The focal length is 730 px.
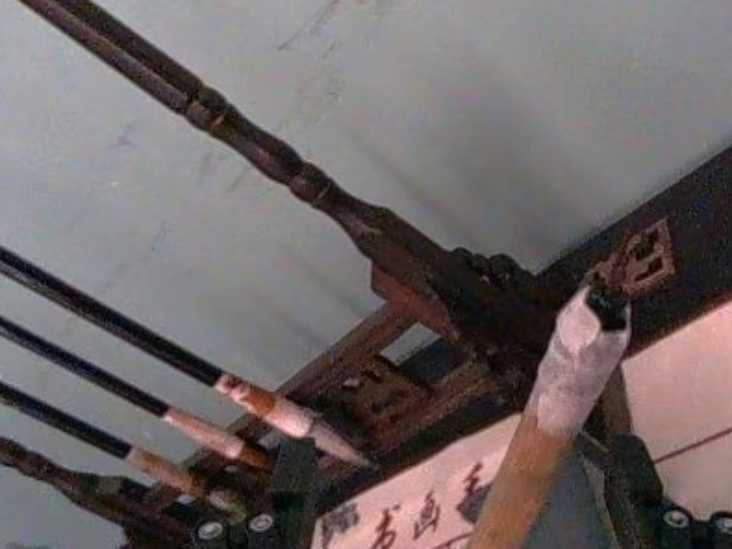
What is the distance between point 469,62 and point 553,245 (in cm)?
12.4

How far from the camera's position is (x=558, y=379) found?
0.493 feet

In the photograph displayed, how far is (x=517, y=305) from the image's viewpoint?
0.944ft

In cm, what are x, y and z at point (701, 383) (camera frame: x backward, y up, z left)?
(-27.3, -4.2, -12.9)

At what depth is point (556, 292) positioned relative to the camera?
1.058 feet

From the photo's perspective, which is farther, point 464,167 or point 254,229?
point 254,229

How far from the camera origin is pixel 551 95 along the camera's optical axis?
334 mm

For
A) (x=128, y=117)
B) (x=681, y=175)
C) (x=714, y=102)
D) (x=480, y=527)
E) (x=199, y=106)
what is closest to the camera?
(x=480, y=527)

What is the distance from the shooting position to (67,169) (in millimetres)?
420

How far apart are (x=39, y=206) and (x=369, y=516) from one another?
0.863 ft

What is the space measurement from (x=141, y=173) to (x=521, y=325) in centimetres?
24.0

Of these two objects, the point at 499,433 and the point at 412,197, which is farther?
the point at 412,197

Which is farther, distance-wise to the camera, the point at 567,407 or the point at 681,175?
the point at 681,175

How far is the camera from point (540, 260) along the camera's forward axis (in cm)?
41.2

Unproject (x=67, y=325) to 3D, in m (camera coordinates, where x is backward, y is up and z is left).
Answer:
(-0.526, -0.034, 0.205)

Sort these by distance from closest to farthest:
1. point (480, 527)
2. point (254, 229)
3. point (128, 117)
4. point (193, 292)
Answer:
1. point (480, 527)
2. point (128, 117)
3. point (254, 229)
4. point (193, 292)

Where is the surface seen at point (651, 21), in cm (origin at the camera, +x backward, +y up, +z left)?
(-30.1, 11.0, -12.4)

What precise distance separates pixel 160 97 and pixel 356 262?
222mm

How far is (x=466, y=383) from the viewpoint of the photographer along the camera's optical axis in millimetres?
303

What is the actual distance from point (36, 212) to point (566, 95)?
0.32m

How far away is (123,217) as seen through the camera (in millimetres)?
440

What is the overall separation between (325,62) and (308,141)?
49 millimetres

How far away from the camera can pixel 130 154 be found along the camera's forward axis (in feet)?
1.33
